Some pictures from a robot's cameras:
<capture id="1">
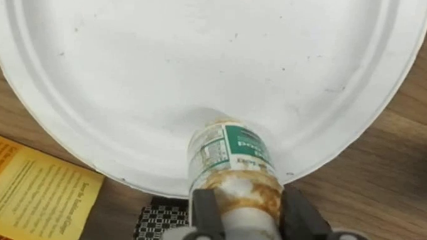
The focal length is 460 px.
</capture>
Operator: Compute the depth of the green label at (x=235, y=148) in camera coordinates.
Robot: ~7.9 in
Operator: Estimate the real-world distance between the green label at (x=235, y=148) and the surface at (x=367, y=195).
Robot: ~5.1 in
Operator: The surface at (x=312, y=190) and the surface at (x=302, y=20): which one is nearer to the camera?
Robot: the surface at (x=302, y=20)
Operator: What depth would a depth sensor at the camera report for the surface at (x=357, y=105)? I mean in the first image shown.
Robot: ~9.7 in
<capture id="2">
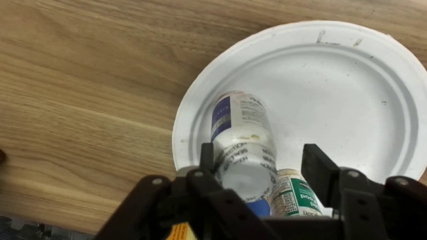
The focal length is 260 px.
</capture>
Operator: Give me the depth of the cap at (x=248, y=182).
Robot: ~6.3 in
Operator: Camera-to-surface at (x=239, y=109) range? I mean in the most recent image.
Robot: ~7.4 in
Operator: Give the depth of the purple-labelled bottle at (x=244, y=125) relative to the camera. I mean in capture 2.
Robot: ~6.6 in
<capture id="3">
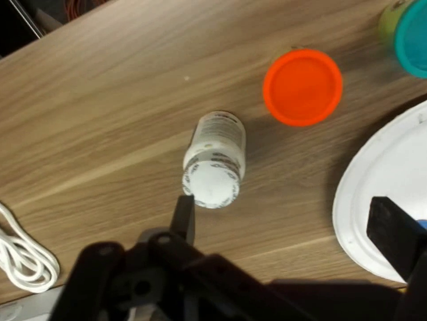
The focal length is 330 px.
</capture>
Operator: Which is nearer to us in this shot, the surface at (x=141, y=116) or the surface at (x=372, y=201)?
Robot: the surface at (x=372, y=201)
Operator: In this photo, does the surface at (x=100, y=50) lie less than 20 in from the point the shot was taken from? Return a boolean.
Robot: true
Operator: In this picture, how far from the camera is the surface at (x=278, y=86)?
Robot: ~8.4 in
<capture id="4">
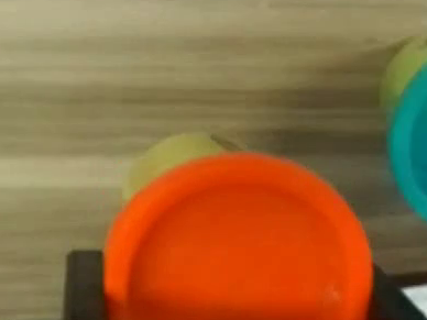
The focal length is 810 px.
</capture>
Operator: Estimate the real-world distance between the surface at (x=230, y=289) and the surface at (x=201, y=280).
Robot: ~0.2 in
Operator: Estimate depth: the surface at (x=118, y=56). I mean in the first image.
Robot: ~10.1 in
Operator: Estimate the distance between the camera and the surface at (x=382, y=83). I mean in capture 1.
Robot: ~9.5 in
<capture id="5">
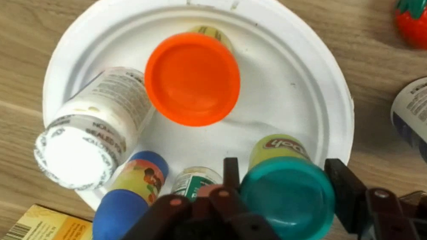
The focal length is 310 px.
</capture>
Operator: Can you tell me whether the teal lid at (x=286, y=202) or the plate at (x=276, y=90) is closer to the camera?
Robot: the teal lid
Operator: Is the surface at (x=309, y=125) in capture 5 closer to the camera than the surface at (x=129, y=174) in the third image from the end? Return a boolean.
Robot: true
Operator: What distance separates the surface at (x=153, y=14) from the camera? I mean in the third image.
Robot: ~9.9 in
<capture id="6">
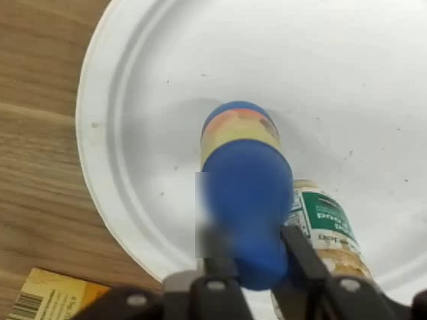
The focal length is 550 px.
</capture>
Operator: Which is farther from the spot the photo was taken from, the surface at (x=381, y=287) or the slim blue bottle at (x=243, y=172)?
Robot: the surface at (x=381, y=287)
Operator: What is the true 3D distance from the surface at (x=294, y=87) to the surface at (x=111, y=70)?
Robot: ~3.4 in
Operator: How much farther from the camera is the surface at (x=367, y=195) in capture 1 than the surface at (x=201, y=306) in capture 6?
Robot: 6.9 in
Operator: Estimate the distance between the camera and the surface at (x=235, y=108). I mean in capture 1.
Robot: ~10.6 in
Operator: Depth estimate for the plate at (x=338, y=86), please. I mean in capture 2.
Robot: ~8.5 in
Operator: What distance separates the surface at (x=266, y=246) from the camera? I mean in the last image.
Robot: ~6.2 in
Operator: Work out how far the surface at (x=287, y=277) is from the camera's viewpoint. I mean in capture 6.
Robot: ~6.2 in
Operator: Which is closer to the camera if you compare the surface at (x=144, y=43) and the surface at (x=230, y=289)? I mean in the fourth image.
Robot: the surface at (x=230, y=289)
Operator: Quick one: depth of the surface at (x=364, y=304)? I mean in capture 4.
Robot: ~6.0 in
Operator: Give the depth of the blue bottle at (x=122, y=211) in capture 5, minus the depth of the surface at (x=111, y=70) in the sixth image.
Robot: -2.1 in
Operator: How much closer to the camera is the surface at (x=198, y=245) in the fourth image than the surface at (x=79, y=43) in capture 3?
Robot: 4.7 in
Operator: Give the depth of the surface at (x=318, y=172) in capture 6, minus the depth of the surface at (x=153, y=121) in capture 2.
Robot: 1.8 in
